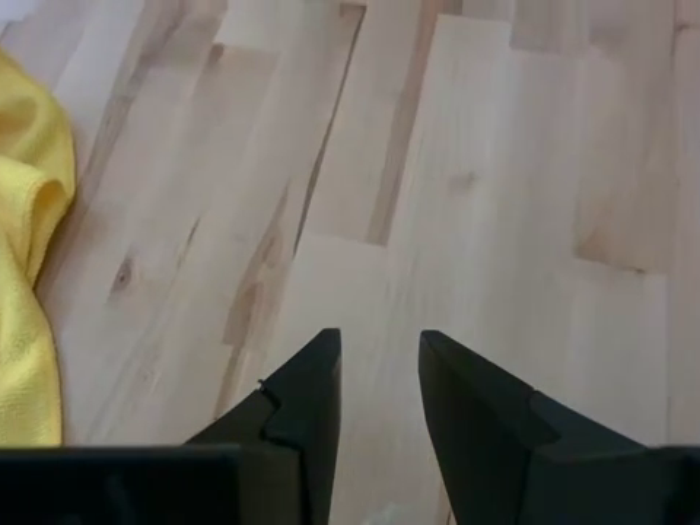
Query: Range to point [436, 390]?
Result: 0.092 metres
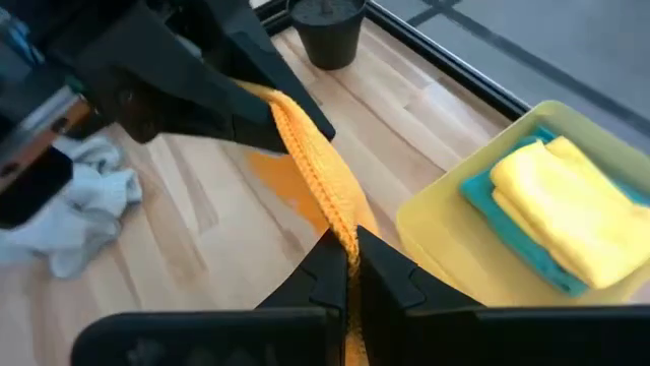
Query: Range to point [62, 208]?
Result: 0.412 metres
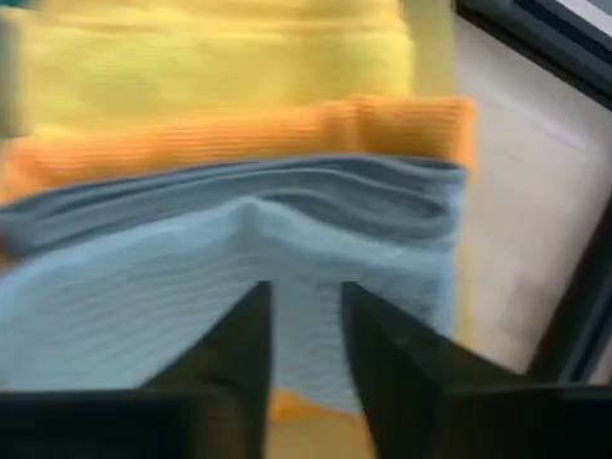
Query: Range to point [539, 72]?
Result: 0.239 metres
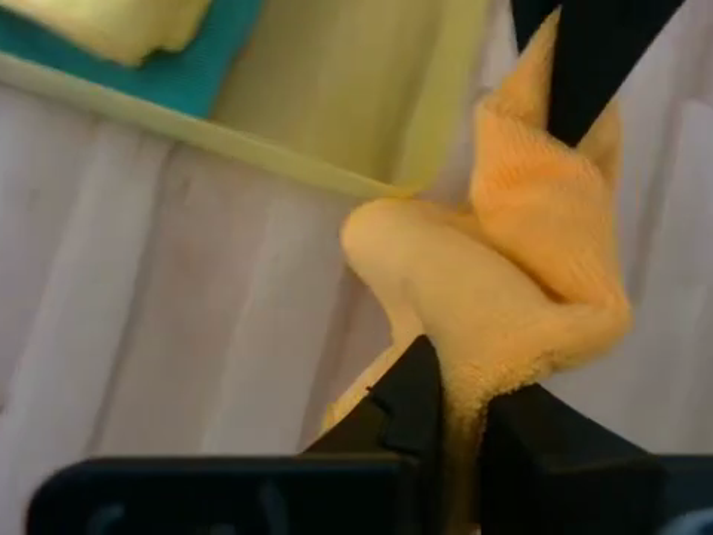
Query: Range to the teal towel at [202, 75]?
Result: 0.235 metres
